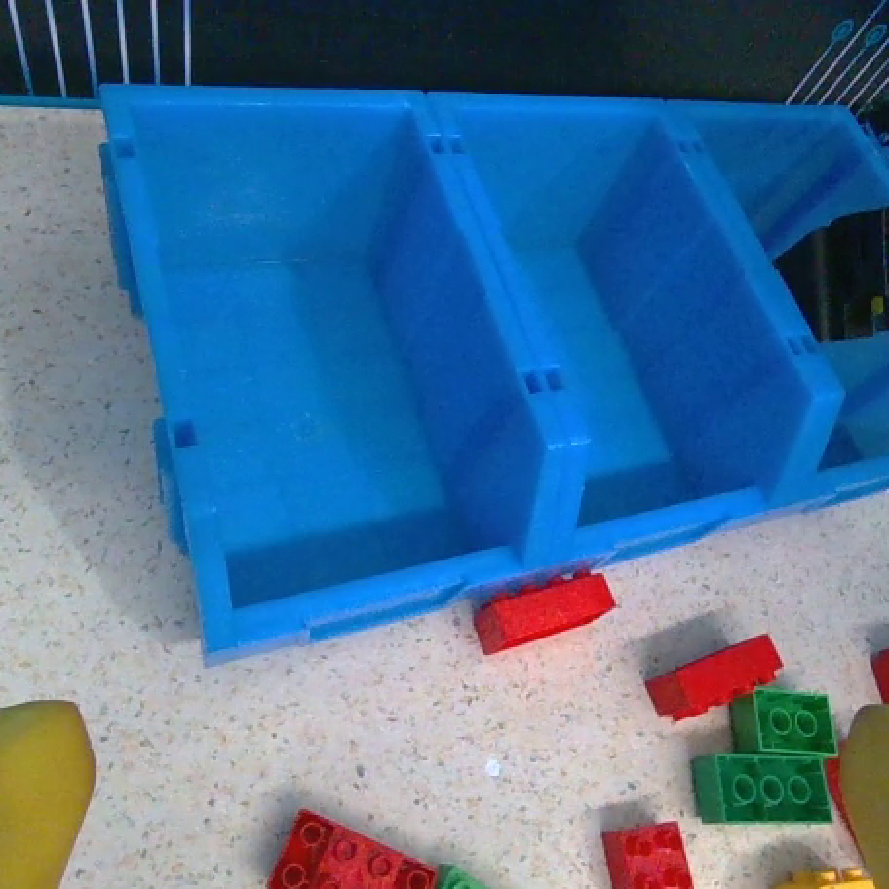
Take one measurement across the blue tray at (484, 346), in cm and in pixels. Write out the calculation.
Physical size ≈ 25.2 cm
Edges: (511, 95), (606, 562)
Size in pixels = √((606 - 511)² + (562 - 95)²) = 477 px
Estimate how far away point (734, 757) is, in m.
0.369
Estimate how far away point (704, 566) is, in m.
0.444
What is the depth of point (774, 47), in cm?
59.6
